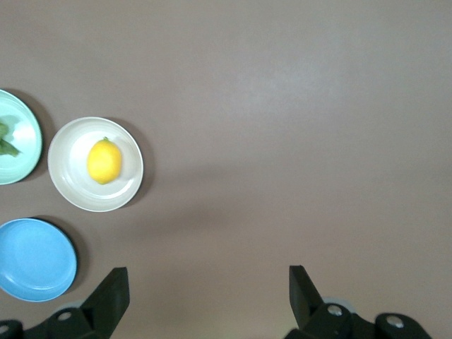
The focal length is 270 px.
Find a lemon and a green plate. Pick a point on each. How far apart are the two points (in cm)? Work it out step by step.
Lemon: pixel (103, 159), depth ≈ 51.8 cm
Green plate: pixel (25, 151), depth ≈ 57.9 cm
Offset across the image ≈ 19.8 cm
Depth offset = 57.9 − 51.8 = 6.1 cm
Distance = √(offset across the image² + depth offset²) = √(19.8² + 6.1²) = 20.7 cm
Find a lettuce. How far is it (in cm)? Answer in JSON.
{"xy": [8, 148], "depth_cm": 56.9}
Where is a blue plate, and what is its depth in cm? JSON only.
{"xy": [35, 260], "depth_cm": 62.0}
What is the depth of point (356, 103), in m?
0.543
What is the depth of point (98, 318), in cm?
11.5
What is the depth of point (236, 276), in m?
0.616
